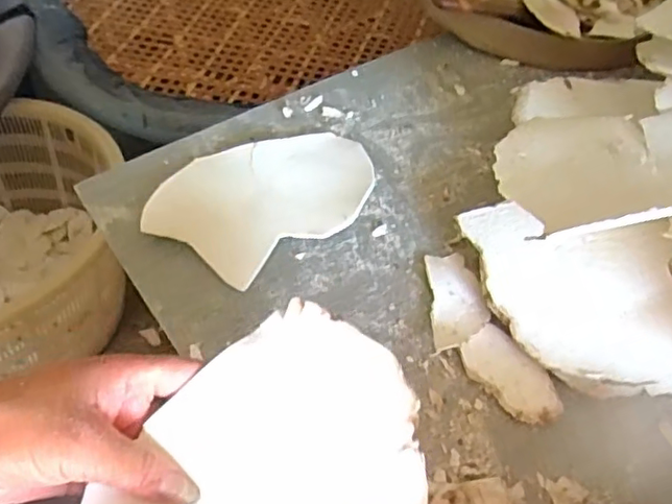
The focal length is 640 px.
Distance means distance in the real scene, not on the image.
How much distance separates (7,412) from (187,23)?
105.2 centimetres

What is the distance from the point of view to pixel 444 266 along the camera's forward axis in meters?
0.464

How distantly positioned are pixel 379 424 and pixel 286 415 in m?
0.047

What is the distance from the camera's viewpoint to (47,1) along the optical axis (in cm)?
122.3

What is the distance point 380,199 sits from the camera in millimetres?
507

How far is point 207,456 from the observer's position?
0.309 m

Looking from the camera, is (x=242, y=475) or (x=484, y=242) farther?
(x=484, y=242)

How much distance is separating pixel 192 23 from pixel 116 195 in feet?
2.551

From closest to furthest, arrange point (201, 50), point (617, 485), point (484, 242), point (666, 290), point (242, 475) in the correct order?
point (242, 475) < point (617, 485) < point (666, 290) < point (484, 242) < point (201, 50)

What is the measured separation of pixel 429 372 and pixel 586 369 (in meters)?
0.097

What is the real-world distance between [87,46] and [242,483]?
1041 millimetres

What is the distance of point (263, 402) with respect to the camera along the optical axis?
32.3 centimetres

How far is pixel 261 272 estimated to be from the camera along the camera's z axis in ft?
1.519

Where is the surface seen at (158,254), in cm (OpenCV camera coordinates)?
(-13.4, 0.2, 47.8)

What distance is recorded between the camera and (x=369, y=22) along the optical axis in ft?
3.820

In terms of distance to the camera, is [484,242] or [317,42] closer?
[484,242]

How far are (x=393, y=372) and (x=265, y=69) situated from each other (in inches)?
32.80

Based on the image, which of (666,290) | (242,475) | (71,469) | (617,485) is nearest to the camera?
(71,469)

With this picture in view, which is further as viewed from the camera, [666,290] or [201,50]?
[201,50]

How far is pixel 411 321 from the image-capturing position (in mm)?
438

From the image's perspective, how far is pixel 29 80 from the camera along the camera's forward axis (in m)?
1.051

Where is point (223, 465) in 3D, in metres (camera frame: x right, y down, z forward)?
(-0.054, 0.104, 0.309)

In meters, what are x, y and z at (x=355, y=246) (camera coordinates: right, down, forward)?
(0.015, -0.004, 0.479)
